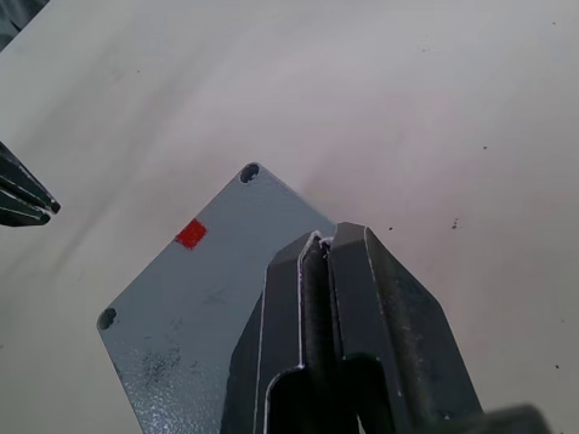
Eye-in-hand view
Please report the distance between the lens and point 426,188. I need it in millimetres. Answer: ~187 mm.
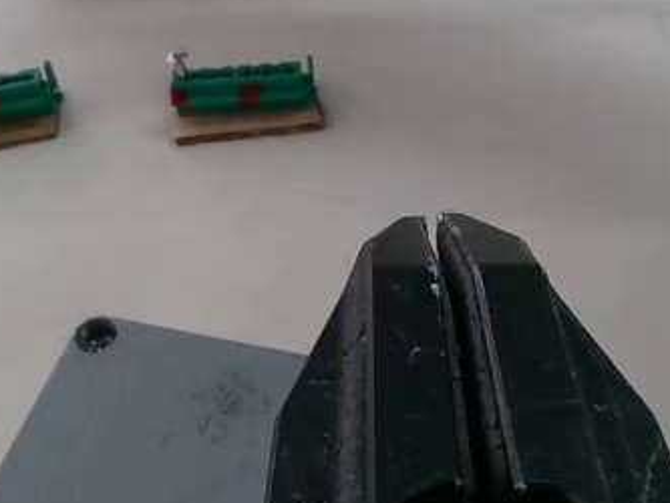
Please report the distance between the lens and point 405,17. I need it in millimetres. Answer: ~303 mm.
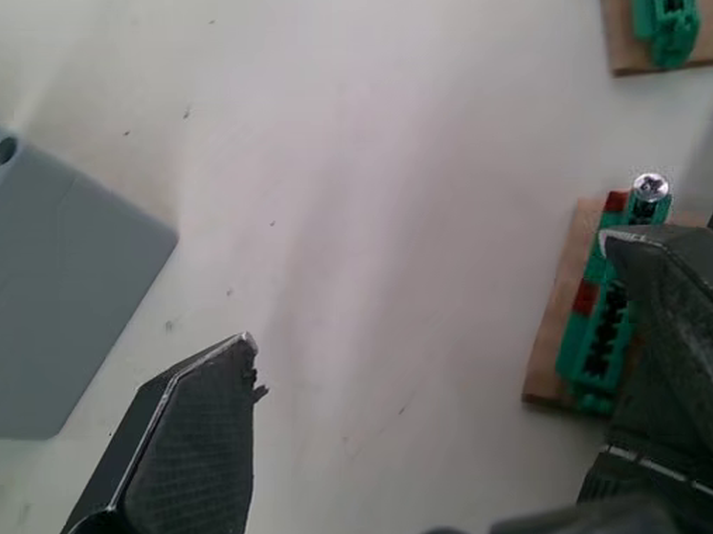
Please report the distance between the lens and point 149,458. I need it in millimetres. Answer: ~69 mm.
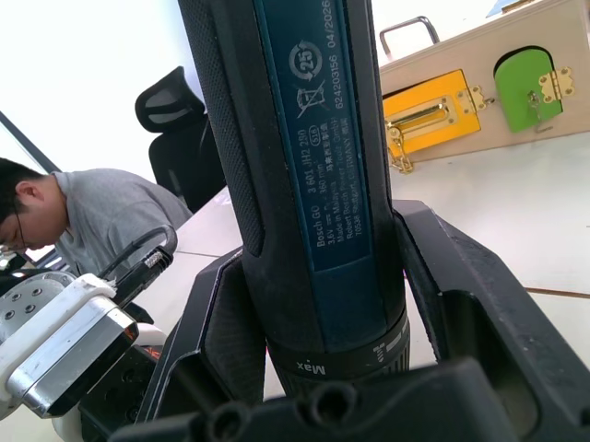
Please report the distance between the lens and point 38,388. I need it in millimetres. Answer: ~121 mm.
